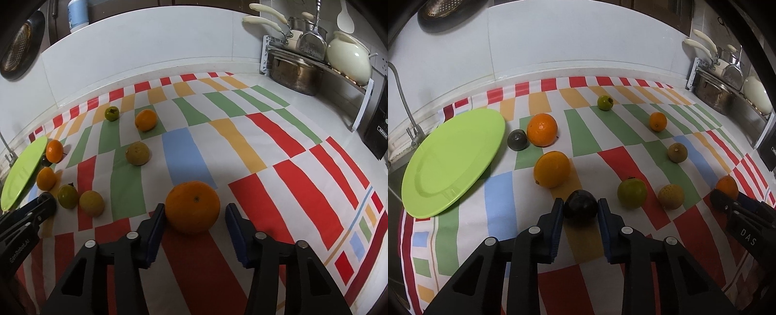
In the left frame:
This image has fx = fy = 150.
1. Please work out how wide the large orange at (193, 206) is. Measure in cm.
approx. 4.1 cm
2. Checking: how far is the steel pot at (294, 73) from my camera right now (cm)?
approx. 31.9 cm
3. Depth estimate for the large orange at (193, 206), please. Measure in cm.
approx. 9.8 cm
